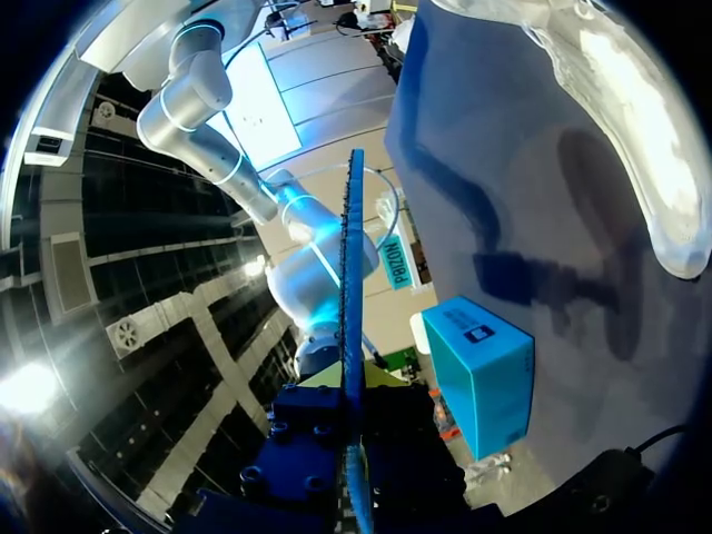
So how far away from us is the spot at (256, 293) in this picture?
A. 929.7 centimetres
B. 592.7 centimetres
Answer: B
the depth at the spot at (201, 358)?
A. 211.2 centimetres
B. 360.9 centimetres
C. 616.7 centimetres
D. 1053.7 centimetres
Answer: B
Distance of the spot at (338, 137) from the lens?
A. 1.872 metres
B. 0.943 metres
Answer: A
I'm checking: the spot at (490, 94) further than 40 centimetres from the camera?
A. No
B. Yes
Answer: A
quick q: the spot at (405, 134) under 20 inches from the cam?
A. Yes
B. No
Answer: B
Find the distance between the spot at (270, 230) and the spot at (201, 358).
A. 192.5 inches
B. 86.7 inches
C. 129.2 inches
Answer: C
